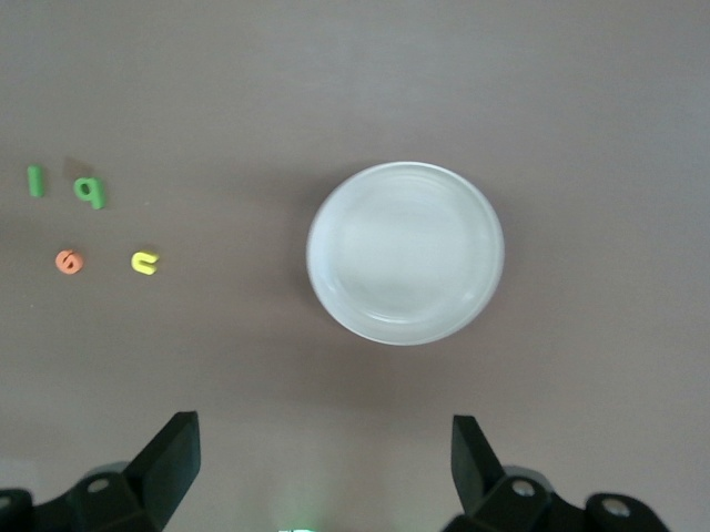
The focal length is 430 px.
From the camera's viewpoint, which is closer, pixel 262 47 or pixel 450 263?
pixel 262 47

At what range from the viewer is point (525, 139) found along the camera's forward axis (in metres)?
0.423

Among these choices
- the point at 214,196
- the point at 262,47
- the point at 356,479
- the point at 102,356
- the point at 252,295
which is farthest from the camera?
the point at 356,479

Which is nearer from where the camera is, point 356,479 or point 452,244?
point 452,244

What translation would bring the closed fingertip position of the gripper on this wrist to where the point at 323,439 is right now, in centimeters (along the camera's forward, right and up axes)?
(38.7, -3.3, -16.1)

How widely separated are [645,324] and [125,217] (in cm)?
59.1

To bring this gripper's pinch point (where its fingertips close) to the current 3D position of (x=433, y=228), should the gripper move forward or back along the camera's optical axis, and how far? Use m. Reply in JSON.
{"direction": "forward", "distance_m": 0.289}

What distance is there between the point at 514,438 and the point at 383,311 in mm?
245

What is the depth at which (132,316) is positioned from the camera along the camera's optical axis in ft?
1.650

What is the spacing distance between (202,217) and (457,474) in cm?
39.8

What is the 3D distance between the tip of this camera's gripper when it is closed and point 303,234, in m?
0.317

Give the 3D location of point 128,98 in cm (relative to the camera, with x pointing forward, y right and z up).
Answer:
(42.3, -22.8, 16.9)

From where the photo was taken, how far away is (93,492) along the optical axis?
101 mm

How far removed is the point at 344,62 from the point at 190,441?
1.206ft

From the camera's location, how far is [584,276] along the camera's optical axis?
1.534 ft

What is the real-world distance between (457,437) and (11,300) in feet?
1.872

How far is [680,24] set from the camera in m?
0.387

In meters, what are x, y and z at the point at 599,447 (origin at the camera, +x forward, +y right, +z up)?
(0.539, 0.307, -0.228)

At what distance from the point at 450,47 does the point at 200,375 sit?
0.458 m

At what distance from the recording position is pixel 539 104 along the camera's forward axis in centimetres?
41.2

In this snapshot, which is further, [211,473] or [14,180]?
[211,473]

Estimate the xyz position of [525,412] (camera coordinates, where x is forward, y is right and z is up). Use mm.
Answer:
(527, 207, -179)

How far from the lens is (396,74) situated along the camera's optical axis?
408 millimetres

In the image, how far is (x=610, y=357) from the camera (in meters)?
0.499

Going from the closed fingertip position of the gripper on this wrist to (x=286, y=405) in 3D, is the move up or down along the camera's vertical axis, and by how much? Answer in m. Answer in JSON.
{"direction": "down", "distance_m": 0.112}

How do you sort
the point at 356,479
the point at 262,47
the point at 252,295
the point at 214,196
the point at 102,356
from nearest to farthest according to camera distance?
the point at 262,47 < the point at 214,196 < the point at 252,295 < the point at 102,356 < the point at 356,479

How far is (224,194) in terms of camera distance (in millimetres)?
452
